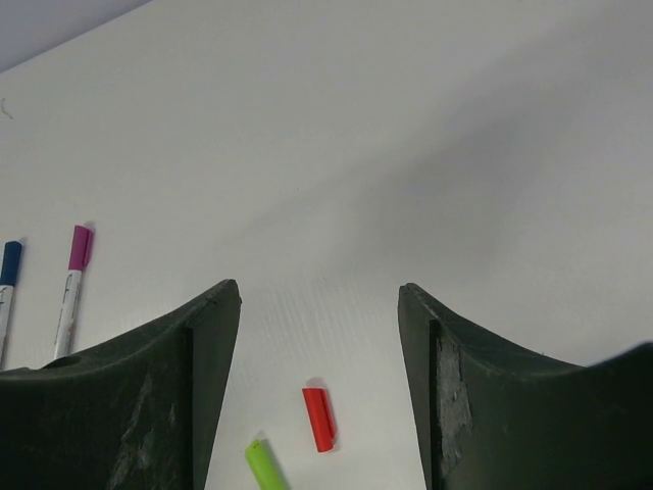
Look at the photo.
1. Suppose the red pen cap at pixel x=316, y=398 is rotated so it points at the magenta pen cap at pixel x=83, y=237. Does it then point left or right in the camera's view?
left
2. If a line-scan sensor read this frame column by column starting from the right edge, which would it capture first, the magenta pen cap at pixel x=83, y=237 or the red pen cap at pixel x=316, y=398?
the red pen cap
